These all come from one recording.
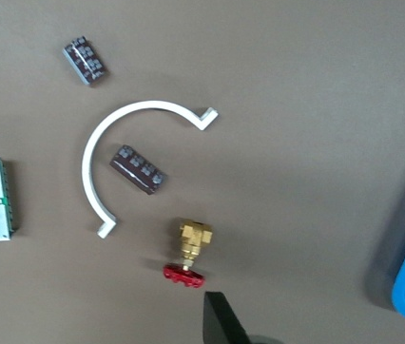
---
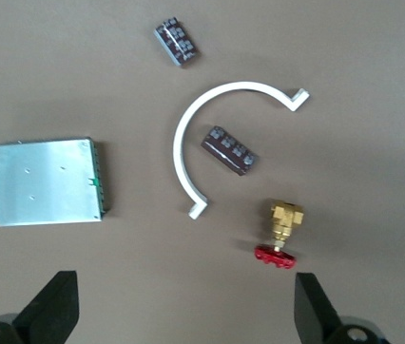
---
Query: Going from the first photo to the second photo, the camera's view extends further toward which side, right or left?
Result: left
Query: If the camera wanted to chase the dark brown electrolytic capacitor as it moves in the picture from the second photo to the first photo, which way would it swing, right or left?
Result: left
